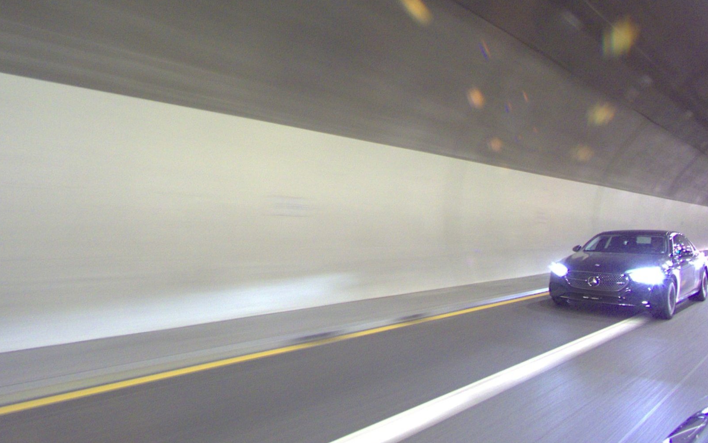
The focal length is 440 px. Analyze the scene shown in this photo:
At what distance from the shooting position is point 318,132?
7764mm

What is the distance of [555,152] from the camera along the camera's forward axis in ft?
46.5

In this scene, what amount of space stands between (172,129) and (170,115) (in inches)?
7.0

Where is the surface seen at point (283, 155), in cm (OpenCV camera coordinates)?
(-119, -106, 737)

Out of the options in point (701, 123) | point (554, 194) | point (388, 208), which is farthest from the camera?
point (701, 123)

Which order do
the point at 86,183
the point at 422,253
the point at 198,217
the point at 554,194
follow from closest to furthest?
the point at 86,183 < the point at 198,217 < the point at 422,253 < the point at 554,194

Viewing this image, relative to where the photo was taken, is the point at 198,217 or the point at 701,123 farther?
the point at 701,123

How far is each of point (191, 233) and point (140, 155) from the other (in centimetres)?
125

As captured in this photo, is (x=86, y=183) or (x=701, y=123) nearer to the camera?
(x=86, y=183)

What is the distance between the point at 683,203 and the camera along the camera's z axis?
27.4m

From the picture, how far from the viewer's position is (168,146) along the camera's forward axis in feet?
19.7

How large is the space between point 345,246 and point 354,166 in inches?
59.7

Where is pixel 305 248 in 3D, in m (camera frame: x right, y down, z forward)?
(-0.87, 0.47, 7.68)

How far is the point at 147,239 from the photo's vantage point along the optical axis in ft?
19.1

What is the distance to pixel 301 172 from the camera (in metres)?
7.67

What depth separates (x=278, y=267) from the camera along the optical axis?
7.22m

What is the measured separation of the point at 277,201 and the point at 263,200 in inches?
10.6

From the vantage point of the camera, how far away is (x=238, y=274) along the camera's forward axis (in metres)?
6.70

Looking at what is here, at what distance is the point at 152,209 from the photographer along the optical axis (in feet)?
19.4

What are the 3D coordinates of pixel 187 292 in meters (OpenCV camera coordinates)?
(-2.36, 0.96, 6.06)

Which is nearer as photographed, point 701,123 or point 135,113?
point 135,113

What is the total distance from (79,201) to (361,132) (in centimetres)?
496

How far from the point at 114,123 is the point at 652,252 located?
943 cm
